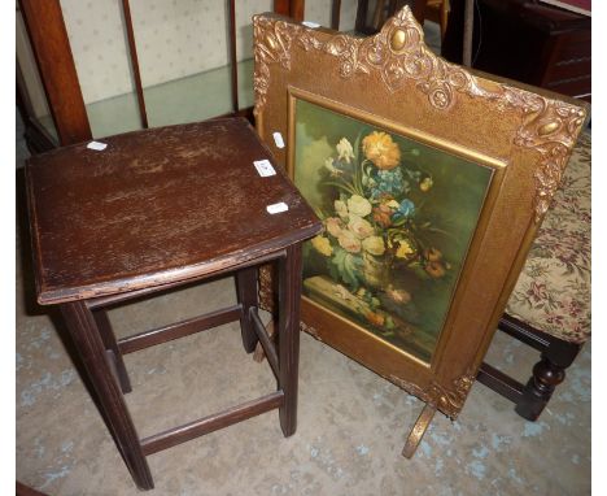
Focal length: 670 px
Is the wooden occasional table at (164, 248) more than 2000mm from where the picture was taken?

no

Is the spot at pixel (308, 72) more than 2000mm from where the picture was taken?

no

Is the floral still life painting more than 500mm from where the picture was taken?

yes

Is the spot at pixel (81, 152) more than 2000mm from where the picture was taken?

no

